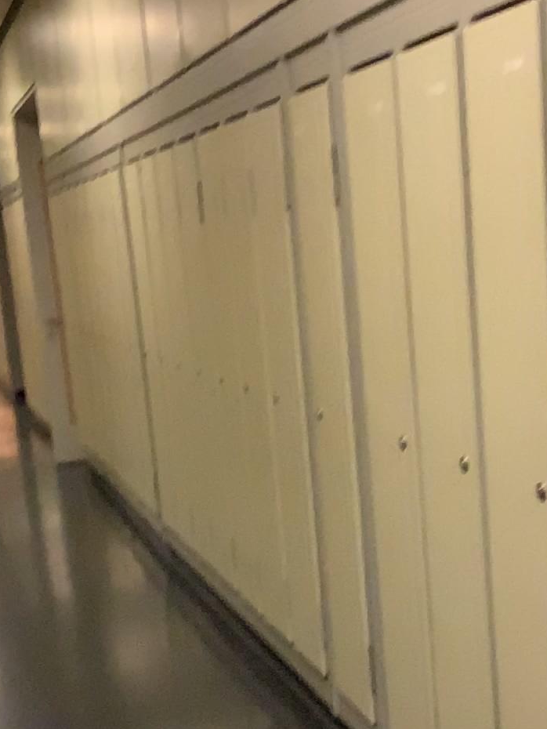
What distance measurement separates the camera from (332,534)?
10.8 ft

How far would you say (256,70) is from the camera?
357 centimetres

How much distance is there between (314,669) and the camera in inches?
142

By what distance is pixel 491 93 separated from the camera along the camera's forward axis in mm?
2178

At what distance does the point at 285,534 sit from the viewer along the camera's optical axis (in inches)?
147

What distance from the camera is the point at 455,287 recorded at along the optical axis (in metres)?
2.40

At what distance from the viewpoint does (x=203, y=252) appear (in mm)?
4420

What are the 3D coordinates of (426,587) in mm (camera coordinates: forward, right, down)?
(2710, 337, 490)

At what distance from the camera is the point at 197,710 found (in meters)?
3.71

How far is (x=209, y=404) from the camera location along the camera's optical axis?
452 cm

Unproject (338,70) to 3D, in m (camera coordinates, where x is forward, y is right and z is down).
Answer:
(2.95, 0.15, -0.68)

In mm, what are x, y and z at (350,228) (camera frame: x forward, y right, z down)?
(2939, 180, -314)
